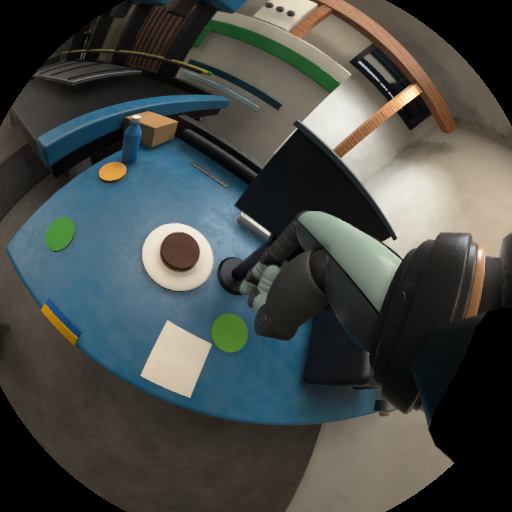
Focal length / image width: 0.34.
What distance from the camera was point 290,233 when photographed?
0.420 feet

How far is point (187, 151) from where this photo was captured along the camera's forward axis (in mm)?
676

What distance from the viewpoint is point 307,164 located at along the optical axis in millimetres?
231

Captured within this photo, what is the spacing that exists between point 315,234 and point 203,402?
0.464 metres

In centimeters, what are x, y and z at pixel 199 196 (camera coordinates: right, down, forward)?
(-21.2, -22.3, 59.8)

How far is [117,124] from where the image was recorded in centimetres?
42.6

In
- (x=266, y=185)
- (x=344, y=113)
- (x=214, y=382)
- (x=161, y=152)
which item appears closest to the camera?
(x=266, y=185)

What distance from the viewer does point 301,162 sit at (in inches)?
9.12

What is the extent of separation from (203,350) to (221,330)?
0.075 metres

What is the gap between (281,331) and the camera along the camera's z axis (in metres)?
0.090

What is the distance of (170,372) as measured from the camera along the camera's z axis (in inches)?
12.03

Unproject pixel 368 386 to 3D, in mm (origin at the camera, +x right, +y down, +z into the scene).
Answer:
(342, 396, 339)

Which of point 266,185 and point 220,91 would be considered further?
point 220,91

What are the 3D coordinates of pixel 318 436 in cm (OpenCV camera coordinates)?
(72.5, 209.3, 111.4)

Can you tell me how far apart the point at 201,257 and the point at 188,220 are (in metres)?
0.145

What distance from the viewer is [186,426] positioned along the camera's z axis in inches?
28.43

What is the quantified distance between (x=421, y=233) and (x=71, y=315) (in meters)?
3.035

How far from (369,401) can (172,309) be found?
119.8 centimetres

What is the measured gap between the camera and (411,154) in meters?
2.184

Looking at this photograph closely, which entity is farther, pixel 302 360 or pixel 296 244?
pixel 302 360

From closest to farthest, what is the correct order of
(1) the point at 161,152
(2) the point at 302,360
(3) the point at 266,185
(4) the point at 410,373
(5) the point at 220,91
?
(4) the point at 410,373, (3) the point at 266,185, (2) the point at 302,360, (1) the point at 161,152, (5) the point at 220,91

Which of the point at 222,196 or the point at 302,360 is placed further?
the point at 222,196

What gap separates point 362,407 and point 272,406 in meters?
0.700
